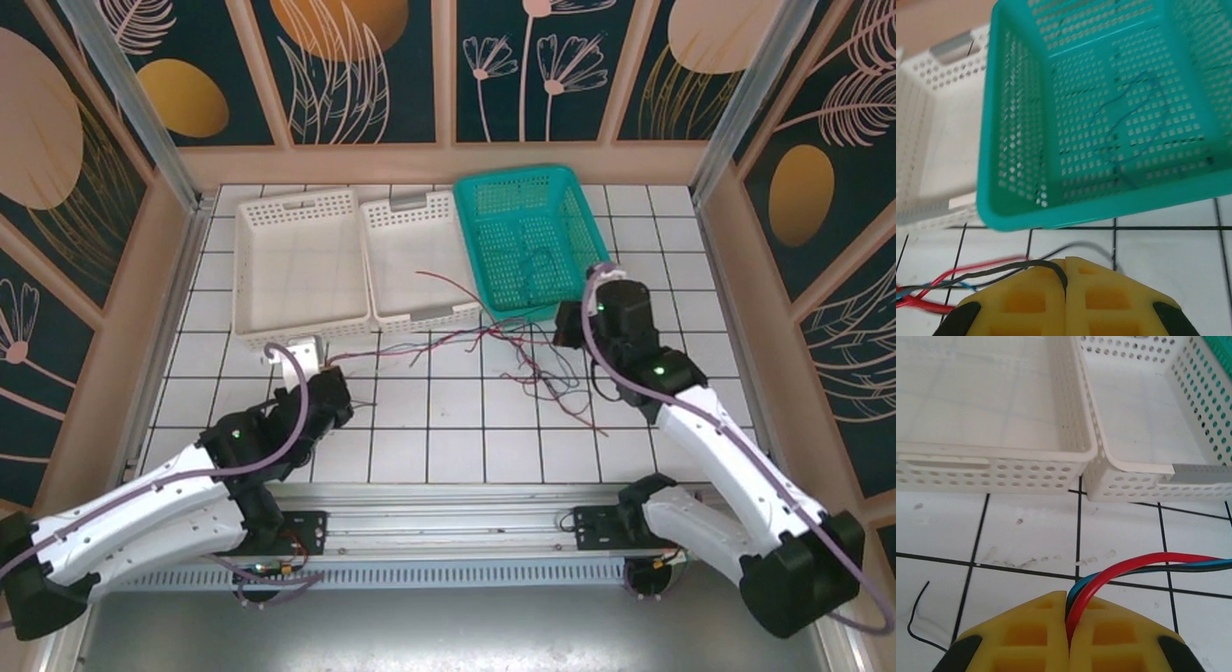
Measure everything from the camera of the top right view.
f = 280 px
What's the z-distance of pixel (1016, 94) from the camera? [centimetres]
About 34.4 centimetres
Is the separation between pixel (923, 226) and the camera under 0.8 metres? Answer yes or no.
Yes
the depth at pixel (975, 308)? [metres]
About 0.061 metres
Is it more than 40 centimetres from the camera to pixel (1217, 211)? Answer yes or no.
No
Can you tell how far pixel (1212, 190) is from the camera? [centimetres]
About 18.1 centimetres
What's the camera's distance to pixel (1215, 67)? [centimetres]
About 28.7 centimetres
